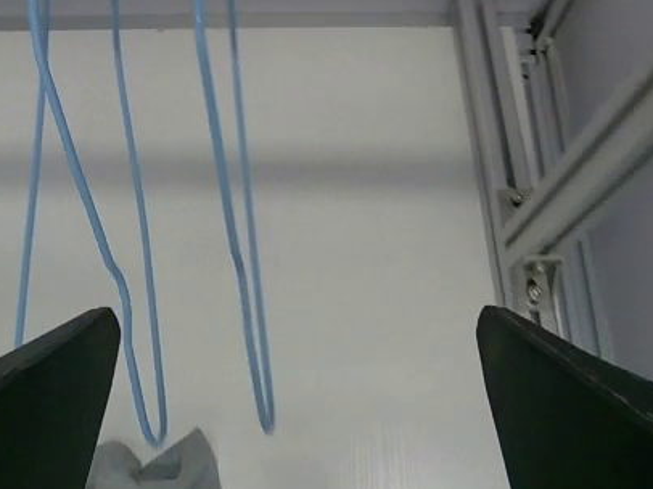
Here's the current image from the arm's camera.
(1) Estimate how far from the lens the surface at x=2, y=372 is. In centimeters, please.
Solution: ~10.0 cm
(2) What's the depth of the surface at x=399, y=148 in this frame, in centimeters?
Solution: ~66.6 cm
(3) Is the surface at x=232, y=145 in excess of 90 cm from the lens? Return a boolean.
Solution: False
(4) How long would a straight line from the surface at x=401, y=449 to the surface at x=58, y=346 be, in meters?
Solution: ~0.484 m
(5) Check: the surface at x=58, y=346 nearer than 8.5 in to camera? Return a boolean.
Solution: True
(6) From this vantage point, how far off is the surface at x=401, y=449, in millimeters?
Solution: ~556 mm
